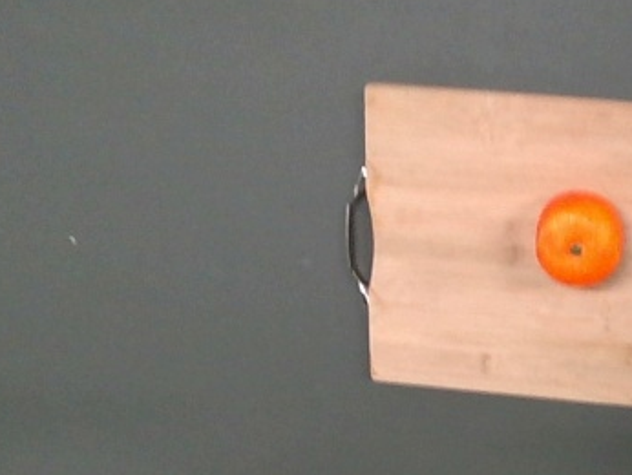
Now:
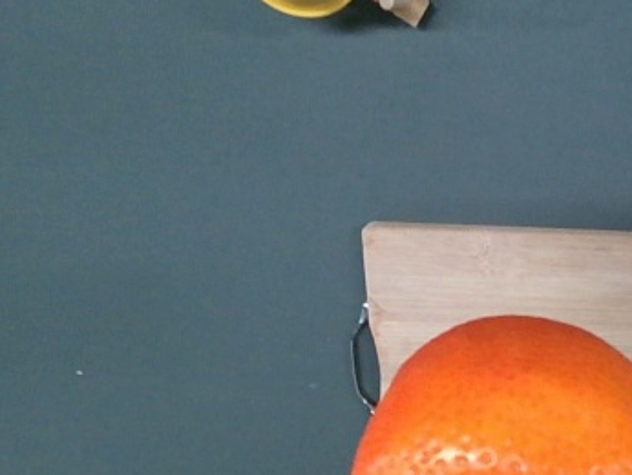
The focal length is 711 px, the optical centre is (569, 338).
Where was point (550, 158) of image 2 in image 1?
[555, 21]
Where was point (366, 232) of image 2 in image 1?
[368, 91]
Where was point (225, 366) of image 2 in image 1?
[219, 235]
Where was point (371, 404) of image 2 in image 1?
[363, 282]
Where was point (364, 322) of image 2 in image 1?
[360, 189]
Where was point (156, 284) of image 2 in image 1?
[157, 143]
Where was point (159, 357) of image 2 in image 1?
[154, 223]
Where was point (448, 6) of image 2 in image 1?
out of view
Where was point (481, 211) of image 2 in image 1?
[484, 75]
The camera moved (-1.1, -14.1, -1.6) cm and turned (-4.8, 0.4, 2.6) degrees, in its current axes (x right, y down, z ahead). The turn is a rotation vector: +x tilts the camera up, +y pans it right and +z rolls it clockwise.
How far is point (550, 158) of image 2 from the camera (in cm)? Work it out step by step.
Match in image 1: (555, 21)
Lens distortion: small
With the camera's turn undone = (555, 21) rotated by (4.8, -0.4, -2.6) degrees = (533, -52)
Parallax in y = -52 - 158 = -210 px
Pixels from centre = -52 - 338 = -390 px
Depth = (focal length * move down - pixels from centre * move ahead) / parallax = (711 * (-14.1) - (-390) * (-1.6)) / (-210) = (-10025.1 - 624) / (-210) = -10649.1 / (-210) = 50.7 cm
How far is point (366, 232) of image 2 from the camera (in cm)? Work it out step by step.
Match in image 1: (368, 91)
Lens distortion: small
With the camera's turn undone = (368, 91) rotated by (4.8, -0.4, -2.6) degrees = (343, 31)
Parallax in y = 31 - 232 = -201 px
Pixels from centre = 31 - 338 = -307 px
Depth = (focal length * move down - pixels from centre * move ahead) / parallax = (711 * (-14.1) - (-307) * (-1.6)) / (-201) = (-10025.1 - 491.2) / (-201) = -10516.3 / (-201) = 52.3 cm
